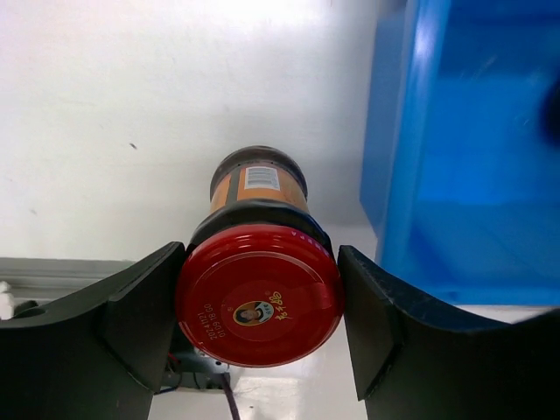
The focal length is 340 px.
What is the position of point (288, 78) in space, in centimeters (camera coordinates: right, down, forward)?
(1.0, -9.3, 23.6)

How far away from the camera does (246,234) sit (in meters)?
0.116

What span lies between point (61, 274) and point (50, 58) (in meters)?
0.184

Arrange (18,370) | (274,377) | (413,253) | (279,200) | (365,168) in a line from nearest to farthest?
1. (18,370)
2. (279,200)
3. (413,253)
4. (365,168)
5. (274,377)

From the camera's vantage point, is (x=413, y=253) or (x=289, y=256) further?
(x=413, y=253)

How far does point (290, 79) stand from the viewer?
23.6 cm

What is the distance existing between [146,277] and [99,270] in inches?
9.27

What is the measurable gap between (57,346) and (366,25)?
0.780 feet

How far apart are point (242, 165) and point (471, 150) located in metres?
0.176

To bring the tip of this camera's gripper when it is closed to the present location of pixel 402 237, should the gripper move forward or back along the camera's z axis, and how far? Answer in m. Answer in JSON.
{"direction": "forward", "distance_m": 0.022}

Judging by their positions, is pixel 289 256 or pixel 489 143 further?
pixel 489 143

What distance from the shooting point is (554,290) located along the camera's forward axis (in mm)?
174

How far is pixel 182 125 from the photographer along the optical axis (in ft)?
0.823

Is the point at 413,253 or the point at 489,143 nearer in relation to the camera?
the point at 413,253

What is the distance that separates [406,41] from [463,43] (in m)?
0.118

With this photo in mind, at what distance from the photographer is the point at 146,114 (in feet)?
0.814

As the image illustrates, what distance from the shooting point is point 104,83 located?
0.240 m

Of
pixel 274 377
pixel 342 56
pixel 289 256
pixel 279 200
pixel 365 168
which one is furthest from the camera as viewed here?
pixel 274 377

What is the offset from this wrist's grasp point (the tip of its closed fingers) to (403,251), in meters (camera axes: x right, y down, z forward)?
(0.072, 0.003, 0.026)

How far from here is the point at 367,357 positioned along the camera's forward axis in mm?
103

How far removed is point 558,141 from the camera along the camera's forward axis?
0.806 feet

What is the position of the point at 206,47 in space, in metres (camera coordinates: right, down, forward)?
(-0.045, -0.111, 0.229)

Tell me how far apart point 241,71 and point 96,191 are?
5.88 inches

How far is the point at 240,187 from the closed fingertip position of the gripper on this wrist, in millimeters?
31

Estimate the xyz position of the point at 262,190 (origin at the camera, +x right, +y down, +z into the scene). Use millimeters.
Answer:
(-5, -10, 153)

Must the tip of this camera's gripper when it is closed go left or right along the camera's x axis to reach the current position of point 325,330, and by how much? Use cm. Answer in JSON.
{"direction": "right", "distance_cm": 2.5}

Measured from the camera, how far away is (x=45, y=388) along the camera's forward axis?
63 mm
